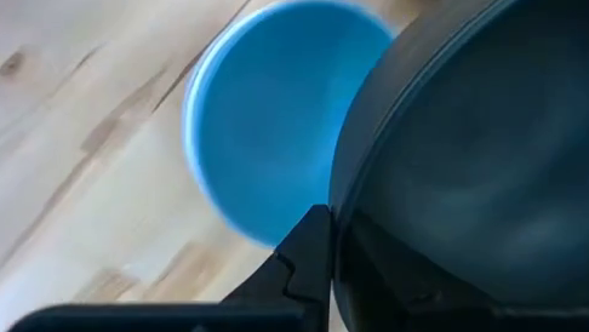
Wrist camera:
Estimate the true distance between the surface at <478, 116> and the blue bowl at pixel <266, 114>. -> approx 18.7 cm
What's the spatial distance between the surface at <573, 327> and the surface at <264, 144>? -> roughly 27.2 cm
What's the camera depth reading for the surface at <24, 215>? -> The depth is 27.3 cm.
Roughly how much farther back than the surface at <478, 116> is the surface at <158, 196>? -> by 18.1 cm
